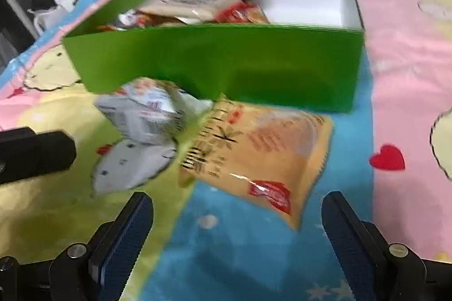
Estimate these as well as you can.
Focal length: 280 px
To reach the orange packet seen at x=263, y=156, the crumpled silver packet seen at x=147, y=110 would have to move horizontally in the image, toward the right.
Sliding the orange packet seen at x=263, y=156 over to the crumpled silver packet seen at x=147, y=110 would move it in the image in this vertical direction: up.
